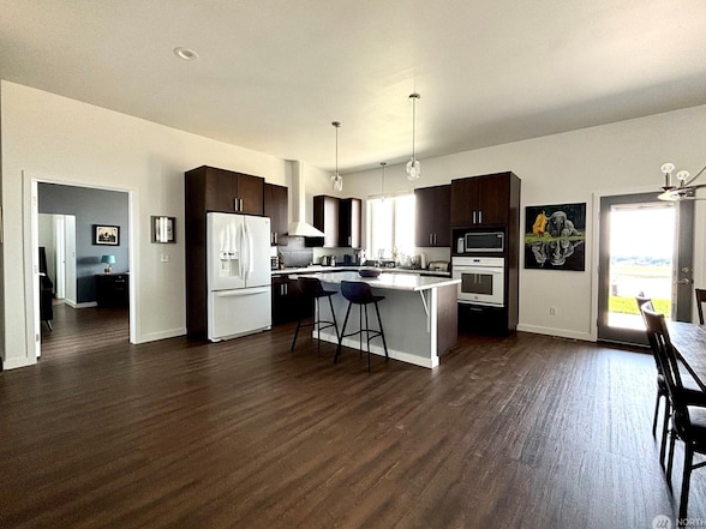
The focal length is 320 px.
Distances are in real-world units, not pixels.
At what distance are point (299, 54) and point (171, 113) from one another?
233 centimetres

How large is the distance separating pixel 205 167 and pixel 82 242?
17.5 feet

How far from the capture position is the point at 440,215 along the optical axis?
5.77 meters

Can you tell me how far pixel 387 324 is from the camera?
3.90 meters

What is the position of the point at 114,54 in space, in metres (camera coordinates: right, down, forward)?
(-2.13, -1.89, 2.90)

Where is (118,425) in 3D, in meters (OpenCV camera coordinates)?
(-1.75, 1.20, 2.47)

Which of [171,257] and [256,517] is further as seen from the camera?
[171,257]

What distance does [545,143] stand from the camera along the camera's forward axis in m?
4.78

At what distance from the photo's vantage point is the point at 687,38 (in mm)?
2478

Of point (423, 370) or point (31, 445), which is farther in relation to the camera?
point (423, 370)

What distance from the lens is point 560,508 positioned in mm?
1614

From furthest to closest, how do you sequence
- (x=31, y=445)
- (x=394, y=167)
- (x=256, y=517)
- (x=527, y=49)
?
(x=394, y=167)
(x=527, y=49)
(x=31, y=445)
(x=256, y=517)

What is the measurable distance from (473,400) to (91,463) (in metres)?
2.76

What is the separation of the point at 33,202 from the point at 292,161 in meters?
3.88

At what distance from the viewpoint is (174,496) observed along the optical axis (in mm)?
1759

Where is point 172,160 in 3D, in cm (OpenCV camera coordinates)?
(-266, -156, 480)

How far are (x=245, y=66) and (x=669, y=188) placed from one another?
3.57 m

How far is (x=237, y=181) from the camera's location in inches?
189

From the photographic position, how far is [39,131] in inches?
145

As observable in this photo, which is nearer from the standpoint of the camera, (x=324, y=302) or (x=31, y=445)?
(x=31, y=445)

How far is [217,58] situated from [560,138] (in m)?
4.67

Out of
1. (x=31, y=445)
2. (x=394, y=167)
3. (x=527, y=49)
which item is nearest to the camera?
(x=31, y=445)

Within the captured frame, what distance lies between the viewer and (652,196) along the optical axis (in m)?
4.00
